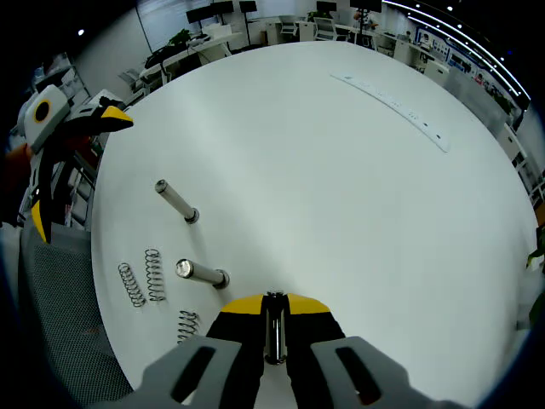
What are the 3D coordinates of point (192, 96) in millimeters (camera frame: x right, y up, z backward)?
(-195, 266, -323)

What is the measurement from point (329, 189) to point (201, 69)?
0.640 m

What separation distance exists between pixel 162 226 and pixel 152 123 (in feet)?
0.938

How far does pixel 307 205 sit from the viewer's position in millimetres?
167

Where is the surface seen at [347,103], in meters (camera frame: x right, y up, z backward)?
(0.120, 0.182, -0.247)

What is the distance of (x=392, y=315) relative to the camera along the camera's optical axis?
111 millimetres

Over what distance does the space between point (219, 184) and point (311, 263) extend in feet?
0.413

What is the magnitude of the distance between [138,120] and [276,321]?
537mm

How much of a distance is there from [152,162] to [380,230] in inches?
12.47

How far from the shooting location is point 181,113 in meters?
0.287

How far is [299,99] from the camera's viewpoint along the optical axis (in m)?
0.258

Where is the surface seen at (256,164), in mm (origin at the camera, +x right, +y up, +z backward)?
(-22, 53, -197)

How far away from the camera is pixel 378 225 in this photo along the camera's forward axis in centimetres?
15.0

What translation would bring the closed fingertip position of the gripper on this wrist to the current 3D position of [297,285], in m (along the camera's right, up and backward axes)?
(0.013, 0.002, -0.010)

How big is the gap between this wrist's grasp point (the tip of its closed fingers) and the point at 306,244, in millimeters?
47

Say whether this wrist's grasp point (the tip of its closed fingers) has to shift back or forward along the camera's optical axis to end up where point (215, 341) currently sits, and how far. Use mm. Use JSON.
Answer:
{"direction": "back", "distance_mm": 71}

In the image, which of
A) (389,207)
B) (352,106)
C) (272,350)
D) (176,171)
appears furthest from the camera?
(352,106)

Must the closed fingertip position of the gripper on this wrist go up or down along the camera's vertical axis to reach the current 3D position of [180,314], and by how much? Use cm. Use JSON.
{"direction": "down", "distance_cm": 3.4}

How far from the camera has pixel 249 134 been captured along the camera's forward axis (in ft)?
0.734

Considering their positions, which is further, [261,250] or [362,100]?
[362,100]

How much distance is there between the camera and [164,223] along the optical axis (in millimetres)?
174

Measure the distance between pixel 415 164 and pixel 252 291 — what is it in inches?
9.60

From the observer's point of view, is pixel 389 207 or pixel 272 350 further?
pixel 389 207

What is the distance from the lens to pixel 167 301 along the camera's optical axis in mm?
134

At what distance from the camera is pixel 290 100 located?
25.9 cm

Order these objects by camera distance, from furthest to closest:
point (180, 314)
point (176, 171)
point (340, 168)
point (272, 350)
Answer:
point (176, 171) → point (340, 168) → point (180, 314) → point (272, 350)

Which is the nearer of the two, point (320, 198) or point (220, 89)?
point (320, 198)
